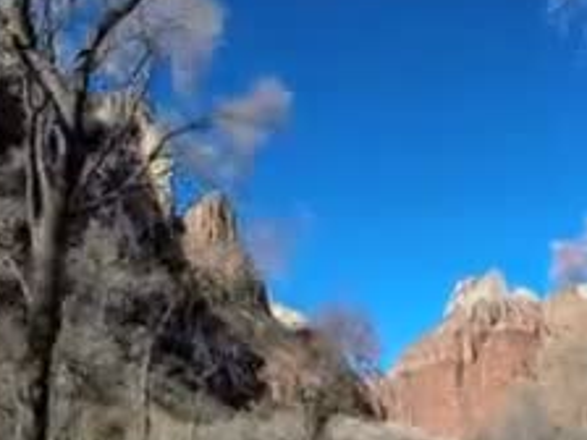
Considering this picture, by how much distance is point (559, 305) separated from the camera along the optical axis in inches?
3051

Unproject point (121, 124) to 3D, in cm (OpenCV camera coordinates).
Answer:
(-260, -144, 1996)

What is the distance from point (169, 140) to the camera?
19.6 meters

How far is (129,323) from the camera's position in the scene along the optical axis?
33.5 meters

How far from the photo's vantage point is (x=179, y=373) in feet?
154

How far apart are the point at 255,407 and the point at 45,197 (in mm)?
40907

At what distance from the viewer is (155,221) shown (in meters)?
25.0

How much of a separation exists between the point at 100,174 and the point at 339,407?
29262 millimetres

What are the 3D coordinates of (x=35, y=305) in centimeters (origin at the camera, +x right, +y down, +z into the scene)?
(-340, 113, 1728)

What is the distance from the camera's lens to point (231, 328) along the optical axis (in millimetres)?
40221

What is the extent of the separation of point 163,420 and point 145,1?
34.3 m

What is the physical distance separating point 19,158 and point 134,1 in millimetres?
3621

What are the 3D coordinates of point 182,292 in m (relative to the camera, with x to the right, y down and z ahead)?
(-2.65, 1.73, 31.04)

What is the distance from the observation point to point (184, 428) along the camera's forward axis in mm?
49162

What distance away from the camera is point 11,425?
106 ft

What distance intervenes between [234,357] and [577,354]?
3886cm

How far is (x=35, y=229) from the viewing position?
59.8ft

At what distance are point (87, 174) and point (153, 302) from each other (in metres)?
13.2
